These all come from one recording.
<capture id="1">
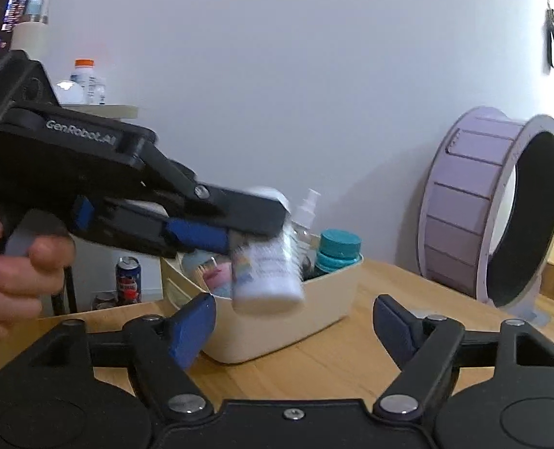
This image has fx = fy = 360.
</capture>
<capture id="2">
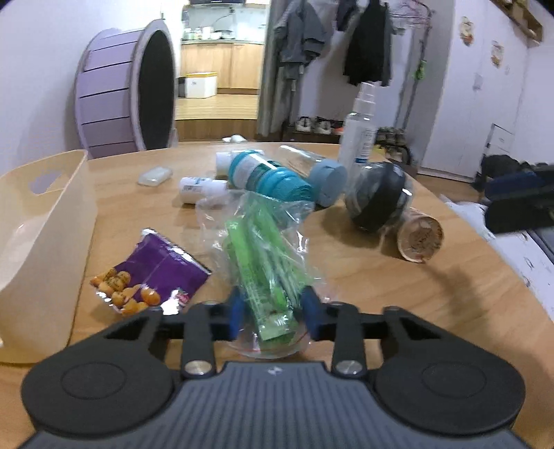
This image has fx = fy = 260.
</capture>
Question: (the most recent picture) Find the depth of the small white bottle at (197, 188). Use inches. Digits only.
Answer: 9.6

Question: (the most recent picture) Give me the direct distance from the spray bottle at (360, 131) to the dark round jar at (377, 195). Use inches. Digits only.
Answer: 4.0

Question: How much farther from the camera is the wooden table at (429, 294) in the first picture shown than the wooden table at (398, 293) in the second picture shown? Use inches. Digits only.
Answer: 11.0

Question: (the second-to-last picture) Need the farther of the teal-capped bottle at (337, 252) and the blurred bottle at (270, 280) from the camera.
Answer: teal-capped bottle

